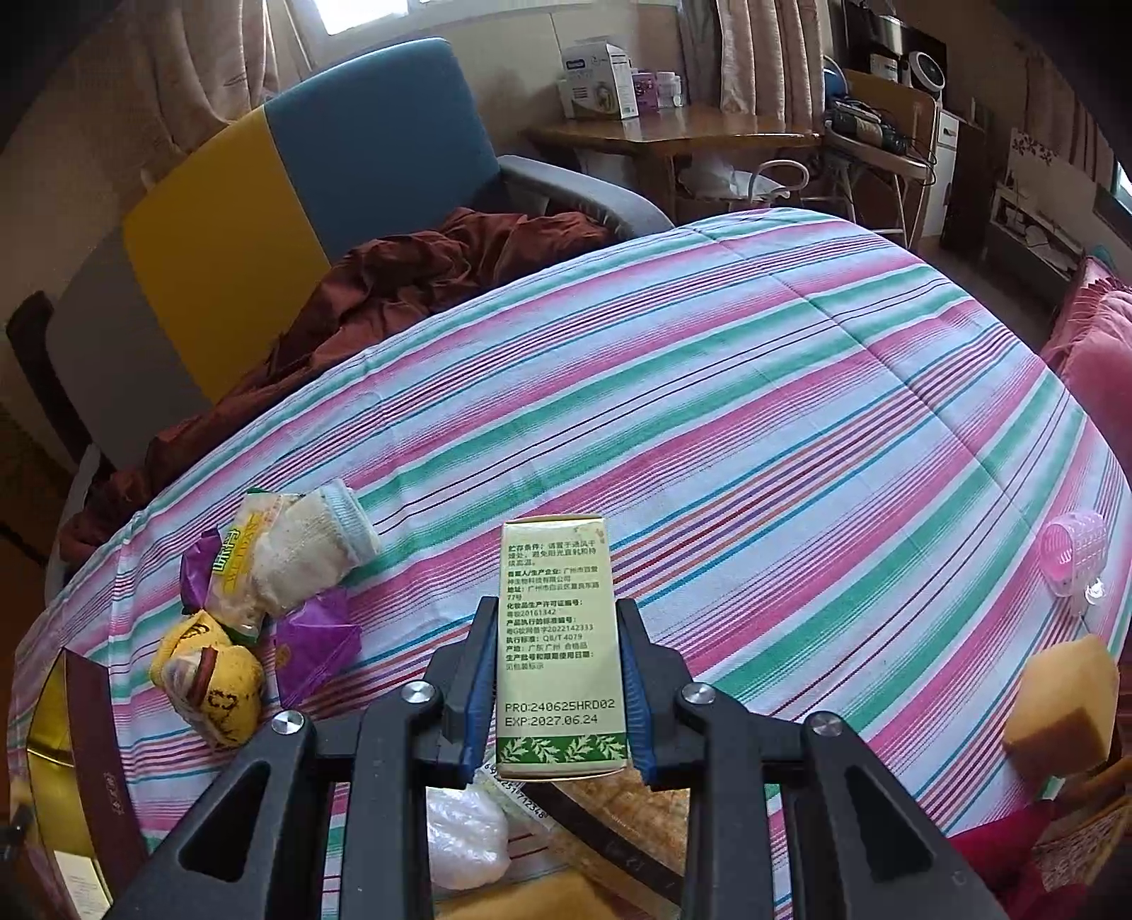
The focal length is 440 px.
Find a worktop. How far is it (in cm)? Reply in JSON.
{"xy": [777, 395], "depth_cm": 22.9}
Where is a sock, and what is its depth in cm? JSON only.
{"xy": [312, 545], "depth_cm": 18.8}
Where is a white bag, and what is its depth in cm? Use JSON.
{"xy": [465, 834], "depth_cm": 11.2}
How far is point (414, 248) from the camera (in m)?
0.447
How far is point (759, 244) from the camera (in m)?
0.329
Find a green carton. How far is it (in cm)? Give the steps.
Pixel: (559, 637)
Edge pixels: (498, 648), (618, 645)
Apparent span = √((618 - 498)² + (648 - 645)²) = 120 px
Physical span ≈ 2.9 cm
Depth = focal length × physical span / apparent span = 440 × 2.9 / 120 = 10.6 cm
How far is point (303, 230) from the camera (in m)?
0.587
